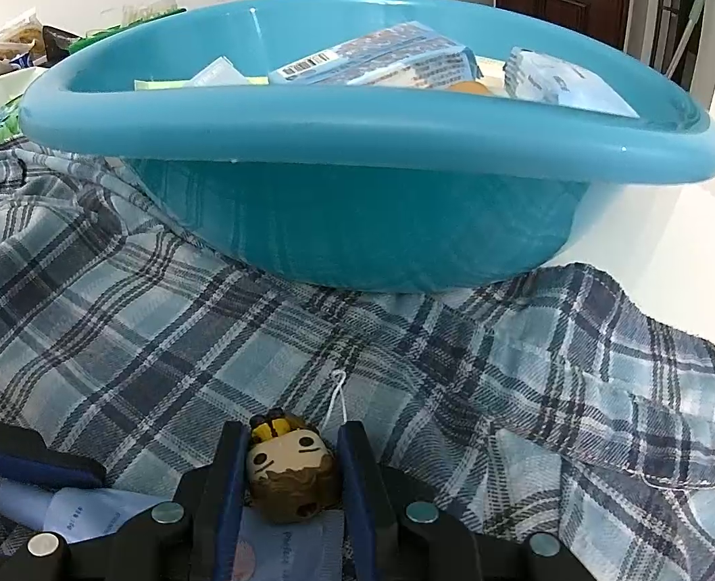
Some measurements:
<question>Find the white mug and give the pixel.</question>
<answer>I can't spot any white mug.</answer>
<question>From where the camera sits, does the small brown doll-head figurine lie nearer than the spot at (603,428)? True or false?</question>
<answer>True</answer>
<question>What depth does the camera see the spot at (221,319) at? [inches] A rough figure will do.</question>
<answer>6 in</answer>
